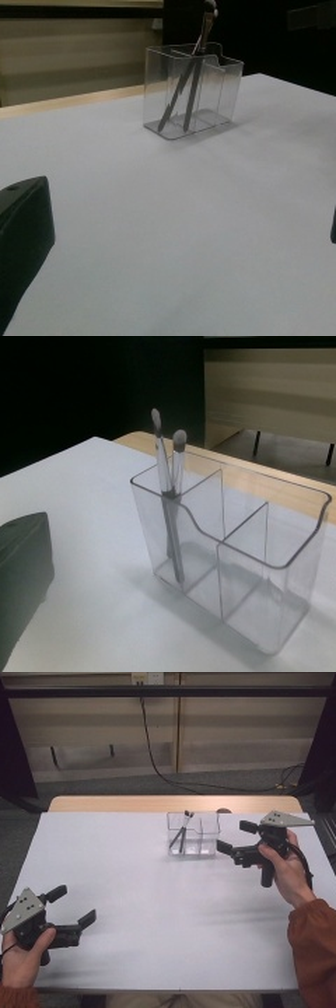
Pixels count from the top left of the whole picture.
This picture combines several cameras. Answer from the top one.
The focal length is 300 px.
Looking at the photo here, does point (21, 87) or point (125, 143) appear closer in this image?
point (125, 143)

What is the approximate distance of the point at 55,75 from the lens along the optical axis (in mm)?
1490

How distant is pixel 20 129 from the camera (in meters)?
0.365

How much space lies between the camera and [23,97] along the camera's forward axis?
143.9cm

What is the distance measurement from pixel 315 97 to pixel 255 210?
422mm

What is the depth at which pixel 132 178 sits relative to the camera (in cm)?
29.9

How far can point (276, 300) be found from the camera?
19.5 centimetres

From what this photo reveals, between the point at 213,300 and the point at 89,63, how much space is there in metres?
1.588

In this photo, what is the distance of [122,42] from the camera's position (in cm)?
165.2

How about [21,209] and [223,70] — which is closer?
[21,209]

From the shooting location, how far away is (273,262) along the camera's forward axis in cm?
22.3

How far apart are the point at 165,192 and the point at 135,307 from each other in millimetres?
120

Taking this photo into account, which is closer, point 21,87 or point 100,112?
point 100,112

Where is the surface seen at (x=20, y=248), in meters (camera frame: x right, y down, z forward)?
(-0.037, 0.020, 0.074)

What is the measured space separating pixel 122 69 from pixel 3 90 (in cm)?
64.4

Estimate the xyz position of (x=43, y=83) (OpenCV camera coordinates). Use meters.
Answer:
(-0.606, -0.415, 1.472)

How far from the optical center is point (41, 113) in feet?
1.347
